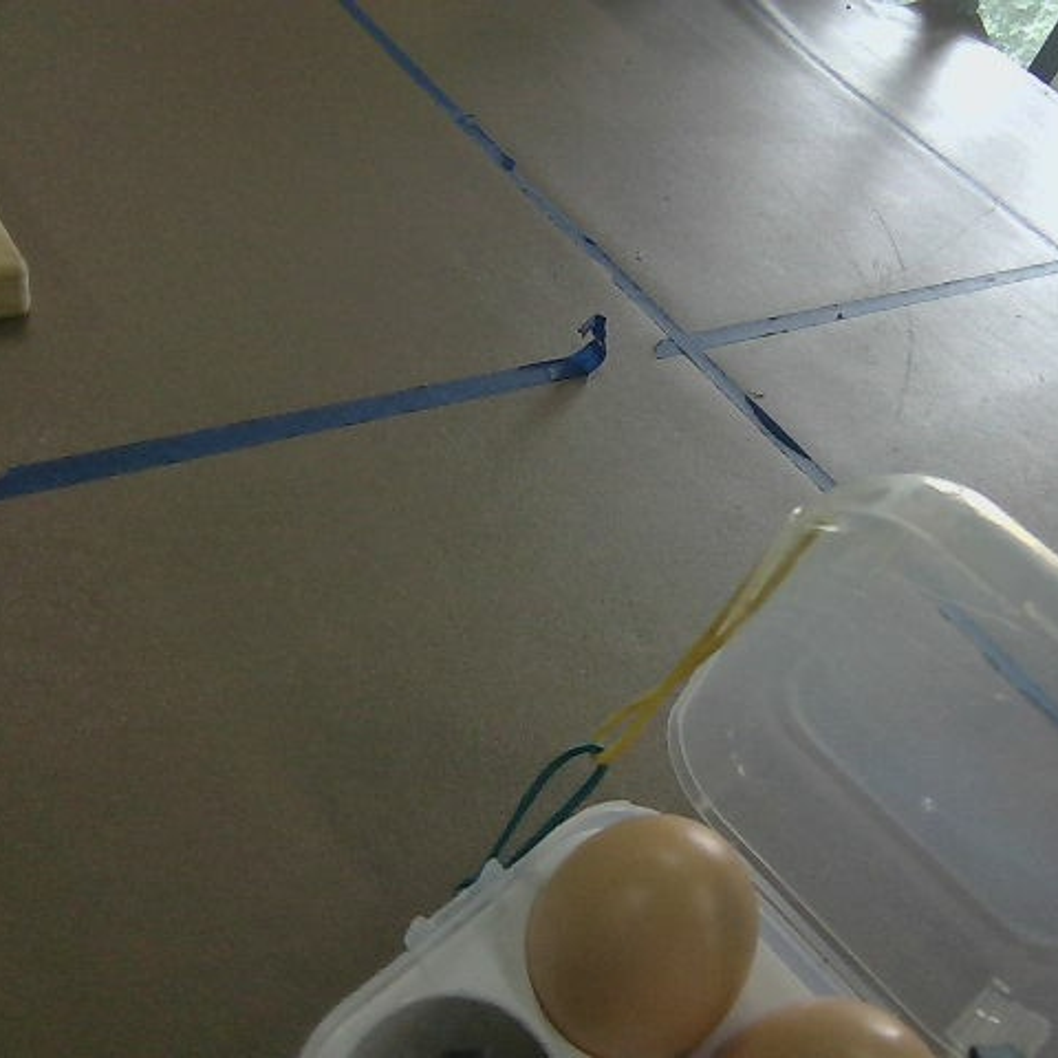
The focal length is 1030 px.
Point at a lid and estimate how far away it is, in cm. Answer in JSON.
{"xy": [988, 770], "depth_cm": 32.5}
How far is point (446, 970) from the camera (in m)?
0.183
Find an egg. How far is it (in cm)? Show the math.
Location: (642, 935)
Endpoints: (565, 860), (722, 1018)
Size in pixels = √((722 − 565)² + (1018 − 860)²) = 223 px
Physical size ≈ 3.9 cm
Distance from the camera = focal length × physical size / size in pixels = 1030 × 3.9 / 223 = 18.0 cm
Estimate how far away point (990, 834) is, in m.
0.306
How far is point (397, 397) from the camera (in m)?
0.340
